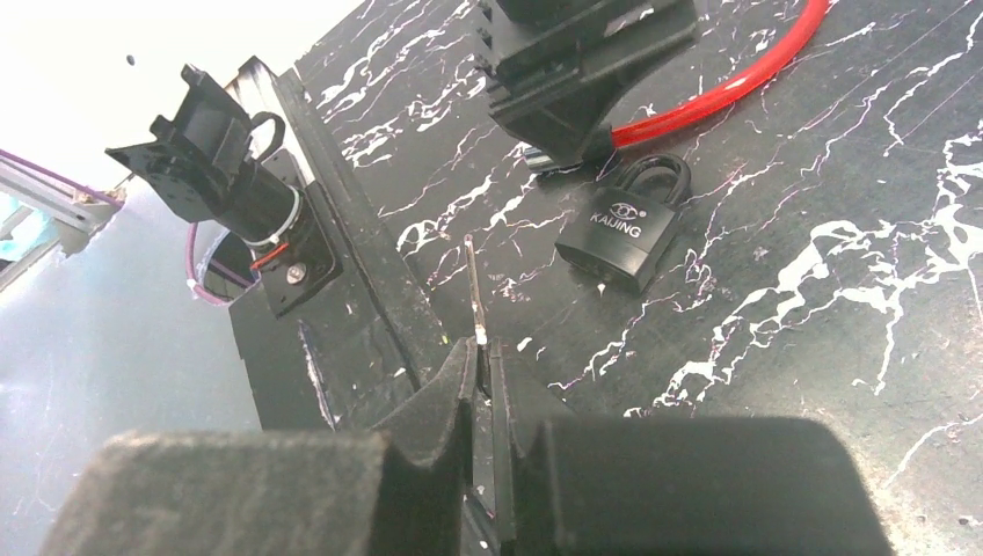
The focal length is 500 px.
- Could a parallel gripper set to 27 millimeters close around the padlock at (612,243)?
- No
